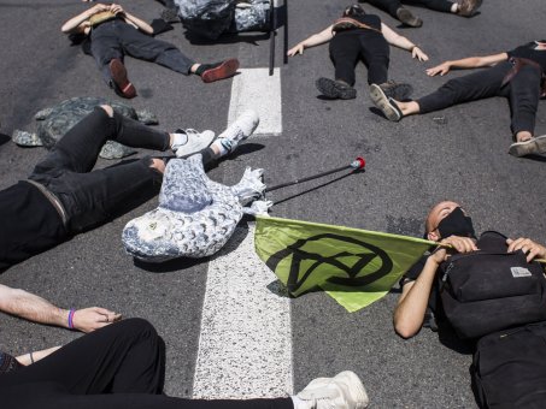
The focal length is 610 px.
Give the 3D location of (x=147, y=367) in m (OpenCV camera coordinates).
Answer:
(-0.59, 0.77, 2.86)

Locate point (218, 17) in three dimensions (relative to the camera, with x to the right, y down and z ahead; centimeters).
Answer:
(-61, -210, 681)

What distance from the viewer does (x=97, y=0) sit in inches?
333

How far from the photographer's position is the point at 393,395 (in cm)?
288

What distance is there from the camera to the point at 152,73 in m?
6.46

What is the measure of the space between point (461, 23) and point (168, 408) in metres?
6.60

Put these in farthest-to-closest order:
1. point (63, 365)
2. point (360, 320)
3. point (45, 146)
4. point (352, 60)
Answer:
point (352, 60) → point (45, 146) → point (360, 320) → point (63, 365)

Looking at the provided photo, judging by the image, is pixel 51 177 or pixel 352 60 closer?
pixel 51 177

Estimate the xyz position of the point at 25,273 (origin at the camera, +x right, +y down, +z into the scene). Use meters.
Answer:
(-1.53, 0.43, 3.78)

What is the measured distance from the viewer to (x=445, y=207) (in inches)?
145

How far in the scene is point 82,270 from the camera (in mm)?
3762

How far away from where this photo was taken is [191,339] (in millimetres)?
3233

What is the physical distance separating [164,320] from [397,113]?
2856 millimetres

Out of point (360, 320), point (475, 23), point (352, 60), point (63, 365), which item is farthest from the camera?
point (475, 23)

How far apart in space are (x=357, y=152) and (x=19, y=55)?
4.55 meters

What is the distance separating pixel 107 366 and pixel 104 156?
246cm

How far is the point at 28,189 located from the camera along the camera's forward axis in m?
3.85

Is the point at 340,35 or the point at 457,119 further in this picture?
the point at 340,35

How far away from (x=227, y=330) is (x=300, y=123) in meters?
2.51

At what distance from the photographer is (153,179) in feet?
13.8

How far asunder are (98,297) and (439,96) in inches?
137

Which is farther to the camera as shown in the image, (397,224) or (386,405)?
(397,224)

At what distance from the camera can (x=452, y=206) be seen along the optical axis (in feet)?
12.1
